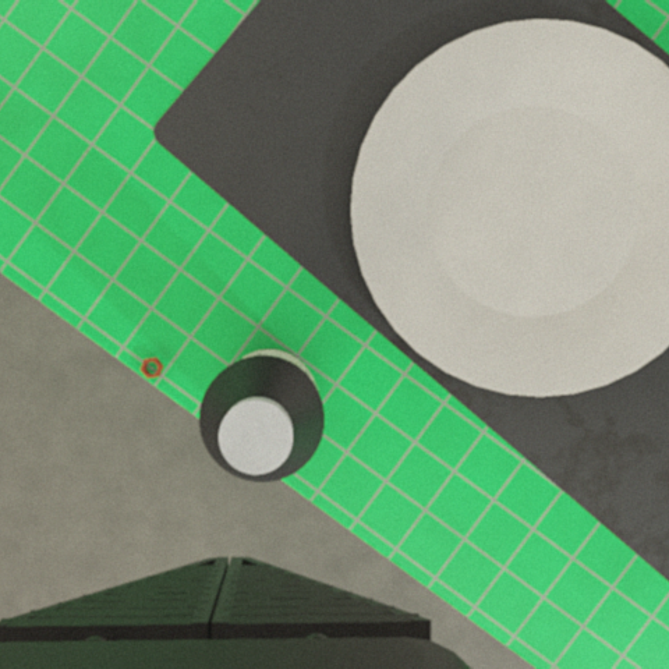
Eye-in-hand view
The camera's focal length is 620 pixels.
Is 0.13m more than the distance from the fingertips to the nut? True or false?
false
Quick one: lateral offset from the jaws to the plate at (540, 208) (m)?
right by 0.187m
Let me know if the bottle or the surface at (463, 294) is nearer to the fingertips.
the bottle
The surface at (414, 188) is the target. How far do I shift sideways and vertically to align (m)?
right by 0.104m and up by 0.152m
tcp to the surface at (278, 248) along the approach axis, how far
I need it in m.
0.267m
Looking at the image, does the surface at (278, 248) sit to the right of the end effector? True or false?
true
How far must you still advance to be level with the plate (m)?
0.255m
Where along the depth axis is the surface at (414, 188), counting from the camera (m)?
0.405m
